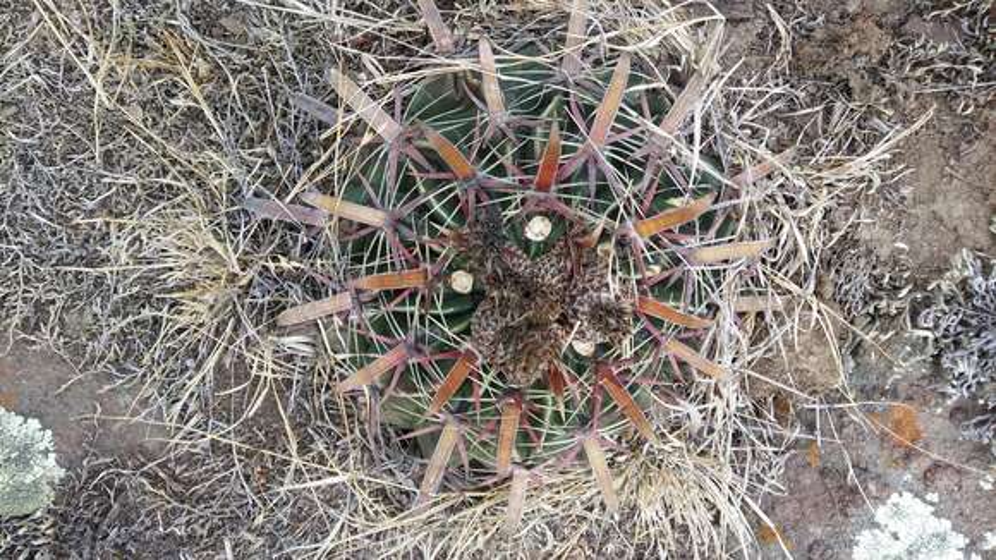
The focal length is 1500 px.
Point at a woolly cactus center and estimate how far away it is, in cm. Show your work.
Location: (540, 303)
Opposite edges: (473, 273), (629, 334)
Apparent size = √((629 − 473)² + (334 − 273)²) = 168 px
Actual size ≈ 7.3 cm
Distance = focal length × actual size / apparent size = 1500 × 7.3 / 168 = 65.2 cm
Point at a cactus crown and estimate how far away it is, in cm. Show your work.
Location: (521, 260)
Opposite edges: (425, 497), (596, 64)
Apparent size = √((596 − 425)² + (497 − 64)²) = 466 px
Actual size ≈ 21.8 cm
Distance = focal length × actual size / apparent size = 1500 × 21.8 / 466 = 70.2 cm
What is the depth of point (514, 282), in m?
0.653
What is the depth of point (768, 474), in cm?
87.4
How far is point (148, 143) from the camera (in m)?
0.843
